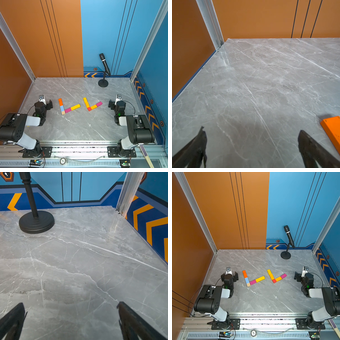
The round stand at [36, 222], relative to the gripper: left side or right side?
left

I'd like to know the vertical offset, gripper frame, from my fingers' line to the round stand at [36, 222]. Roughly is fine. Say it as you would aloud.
up thirty-eight millimetres

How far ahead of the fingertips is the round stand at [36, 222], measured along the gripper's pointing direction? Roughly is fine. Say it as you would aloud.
two hundred forty-eight millimetres

